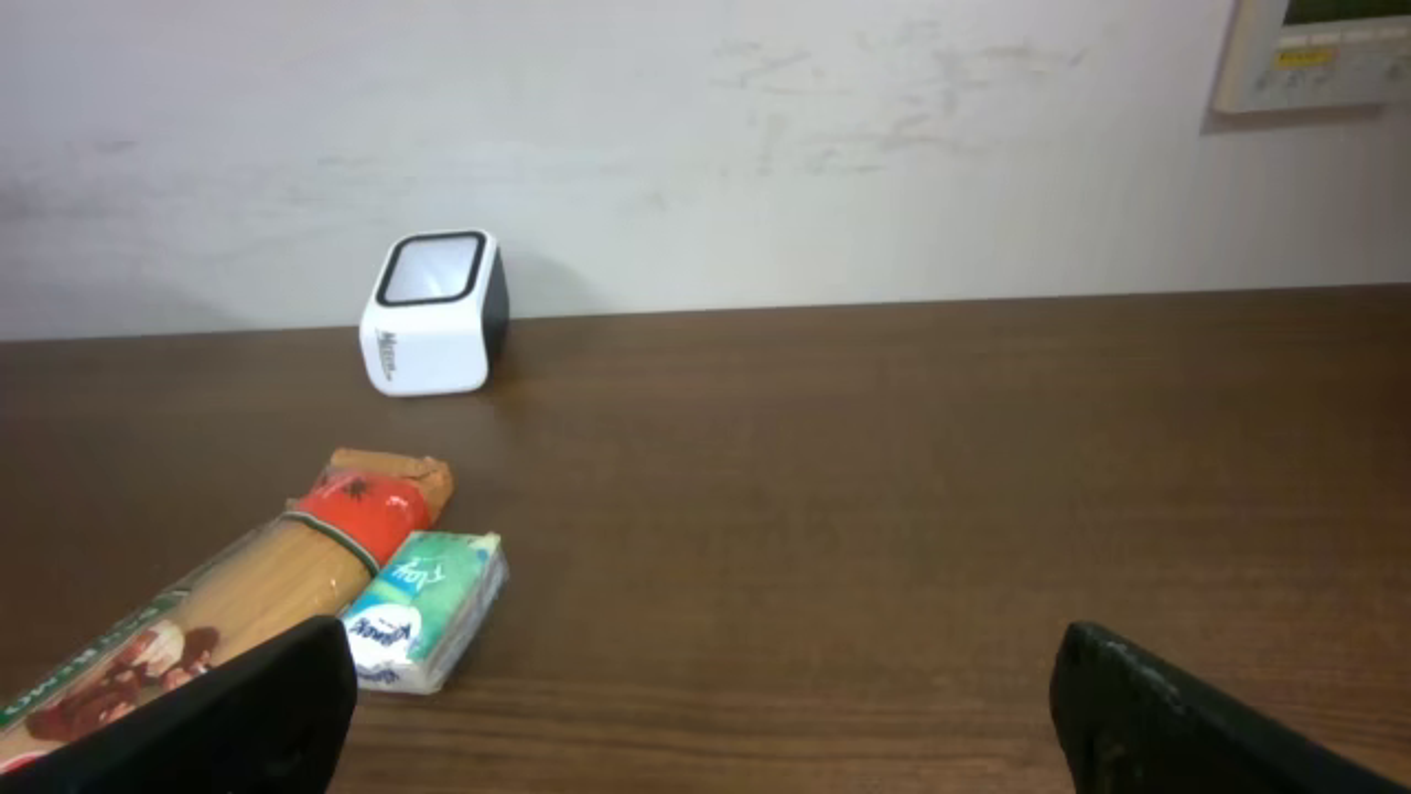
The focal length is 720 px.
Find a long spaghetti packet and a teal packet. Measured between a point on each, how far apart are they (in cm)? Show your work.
Long spaghetti packet: pixel (296, 570), depth: about 32.6 cm
Teal packet: pixel (413, 618), depth: about 29.9 cm
Gap across the image: about 6.6 cm
Depth gap = 32.6 - 29.9 = 2.7 cm
Distance = sqrt(gap across the image^2 + depth gap^2) = sqrt(6.6^2 + 2.7^2) = 7.1 cm
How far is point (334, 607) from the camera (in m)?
0.324
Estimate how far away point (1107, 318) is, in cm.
56.5
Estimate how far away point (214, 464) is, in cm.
47.6
